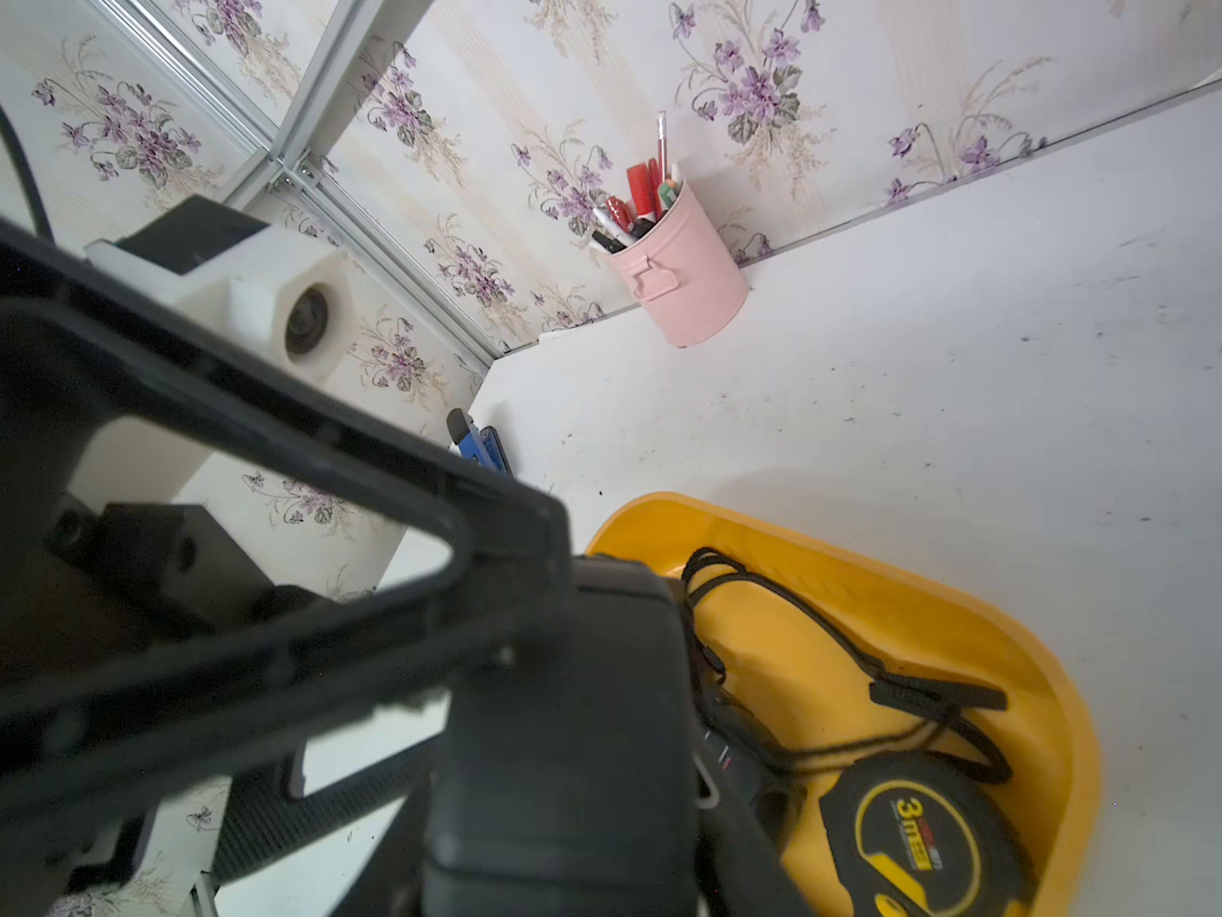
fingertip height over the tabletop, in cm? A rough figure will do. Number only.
21
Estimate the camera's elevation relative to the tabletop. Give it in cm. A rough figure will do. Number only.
29
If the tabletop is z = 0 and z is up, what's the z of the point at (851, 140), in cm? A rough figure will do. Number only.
5
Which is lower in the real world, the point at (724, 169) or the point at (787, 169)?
point at (787, 169)
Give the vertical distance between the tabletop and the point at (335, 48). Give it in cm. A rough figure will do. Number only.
38
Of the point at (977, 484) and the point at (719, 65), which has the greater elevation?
point at (719, 65)
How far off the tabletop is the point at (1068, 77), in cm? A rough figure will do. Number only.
2
